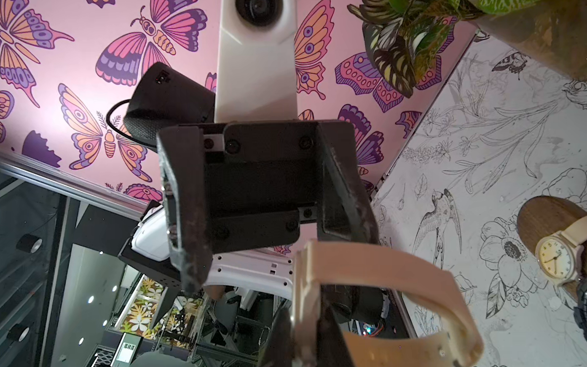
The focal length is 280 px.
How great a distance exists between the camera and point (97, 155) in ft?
2.426

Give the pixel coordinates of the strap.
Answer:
(422, 357)

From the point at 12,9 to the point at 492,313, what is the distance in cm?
98.4

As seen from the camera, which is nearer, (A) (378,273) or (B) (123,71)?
(A) (378,273)

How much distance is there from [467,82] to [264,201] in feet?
1.686

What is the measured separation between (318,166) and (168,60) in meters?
0.610

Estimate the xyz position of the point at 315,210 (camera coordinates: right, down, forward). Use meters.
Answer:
(0.013, 0.015, 0.171)

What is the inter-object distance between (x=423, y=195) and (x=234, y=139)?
1.514ft

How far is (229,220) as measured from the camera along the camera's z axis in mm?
163

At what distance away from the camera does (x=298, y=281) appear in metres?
0.090

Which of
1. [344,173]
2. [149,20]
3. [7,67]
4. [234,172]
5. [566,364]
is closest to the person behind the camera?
[344,173]

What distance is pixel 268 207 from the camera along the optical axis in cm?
17.2

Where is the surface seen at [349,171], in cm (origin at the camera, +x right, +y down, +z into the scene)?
(2.5, -0.6, 12.6)

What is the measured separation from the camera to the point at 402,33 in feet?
0.990

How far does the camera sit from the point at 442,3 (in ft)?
0.946

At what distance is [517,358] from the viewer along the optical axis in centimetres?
30.4

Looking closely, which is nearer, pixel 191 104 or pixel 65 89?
pixel 191 104

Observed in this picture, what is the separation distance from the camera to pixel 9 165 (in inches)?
28.43
